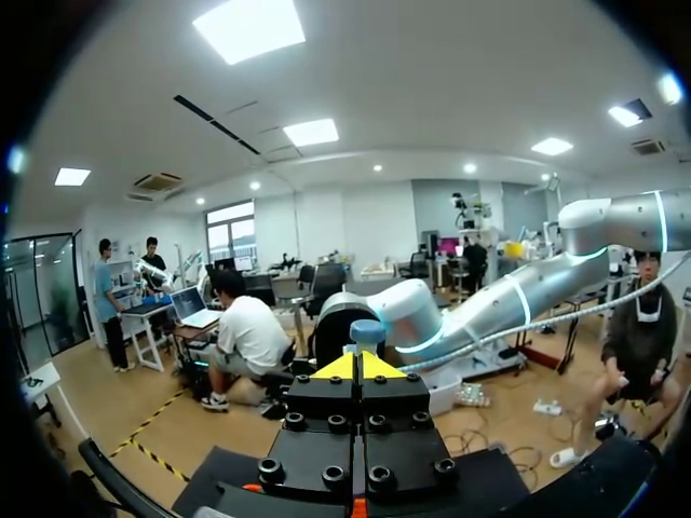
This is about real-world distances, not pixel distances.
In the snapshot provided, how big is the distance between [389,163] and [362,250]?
1.985 meters

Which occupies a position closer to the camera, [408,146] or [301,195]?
[408,146]

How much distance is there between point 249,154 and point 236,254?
299.9 cm

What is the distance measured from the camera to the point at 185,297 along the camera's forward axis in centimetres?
150.4

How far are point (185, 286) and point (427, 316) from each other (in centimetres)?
282.9

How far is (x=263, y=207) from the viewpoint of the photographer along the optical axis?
4925mm

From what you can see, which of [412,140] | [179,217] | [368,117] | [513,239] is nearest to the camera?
[368,117]

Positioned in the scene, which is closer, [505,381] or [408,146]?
[505,381]

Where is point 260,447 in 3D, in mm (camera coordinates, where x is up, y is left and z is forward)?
(-1175, 635, 1079)

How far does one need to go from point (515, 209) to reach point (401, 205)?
307.2cm

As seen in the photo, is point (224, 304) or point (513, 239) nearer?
point (224, 304)

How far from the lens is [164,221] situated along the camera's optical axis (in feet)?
12.173

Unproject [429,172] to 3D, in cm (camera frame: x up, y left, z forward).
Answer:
(200.9, -148.6, 424.7)

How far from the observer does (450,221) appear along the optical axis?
491.5 centimetres

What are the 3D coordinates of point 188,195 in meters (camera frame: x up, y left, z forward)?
(1.427, 3.238, 3.371)

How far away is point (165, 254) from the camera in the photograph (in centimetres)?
374.1

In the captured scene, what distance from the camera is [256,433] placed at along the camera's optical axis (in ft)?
3.970

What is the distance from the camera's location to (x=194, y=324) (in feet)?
4.489

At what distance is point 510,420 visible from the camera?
3.410 ft

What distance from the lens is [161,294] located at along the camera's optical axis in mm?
2228

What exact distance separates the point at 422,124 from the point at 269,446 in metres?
3.591

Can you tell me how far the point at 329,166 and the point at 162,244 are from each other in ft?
13.005

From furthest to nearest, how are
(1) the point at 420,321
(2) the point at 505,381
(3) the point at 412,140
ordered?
(3) the point at 412,140, (2) the point at 505,381, (1) the point at 420,321
